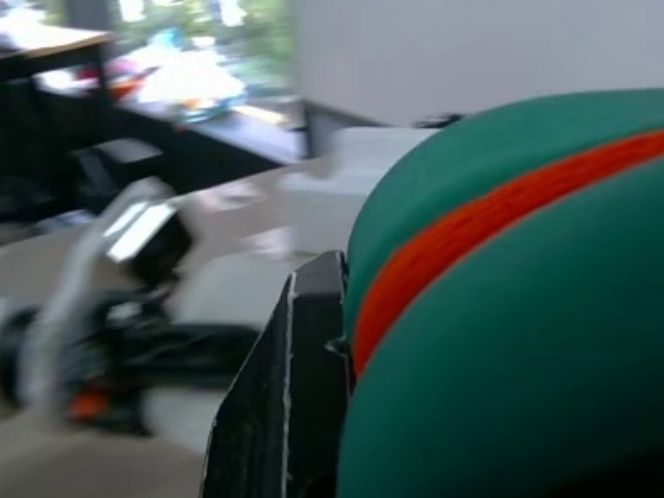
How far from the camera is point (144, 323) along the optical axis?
30.2 cm

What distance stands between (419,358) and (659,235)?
0.02 metres

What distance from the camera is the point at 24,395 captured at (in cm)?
31.7

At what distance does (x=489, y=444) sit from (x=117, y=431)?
28.3cm

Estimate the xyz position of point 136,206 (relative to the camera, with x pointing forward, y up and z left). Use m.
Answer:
(0.331, 0.021, 0.098)

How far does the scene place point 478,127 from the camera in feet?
0.23

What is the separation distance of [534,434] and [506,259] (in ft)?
0.05

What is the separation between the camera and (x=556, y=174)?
63 millimetres

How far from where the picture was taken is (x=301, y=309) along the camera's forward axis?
7.5cm

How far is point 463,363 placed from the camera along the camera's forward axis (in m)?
0.06

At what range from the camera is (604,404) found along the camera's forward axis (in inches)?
2.10

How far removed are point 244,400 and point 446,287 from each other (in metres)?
0.02

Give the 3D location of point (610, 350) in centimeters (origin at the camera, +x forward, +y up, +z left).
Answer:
(5.3, -0.8, -2.2)

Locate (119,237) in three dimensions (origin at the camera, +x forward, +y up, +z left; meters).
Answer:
(0.316, 0.006, 0.102)

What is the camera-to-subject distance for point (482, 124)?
72 mm

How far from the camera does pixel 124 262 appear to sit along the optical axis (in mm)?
308
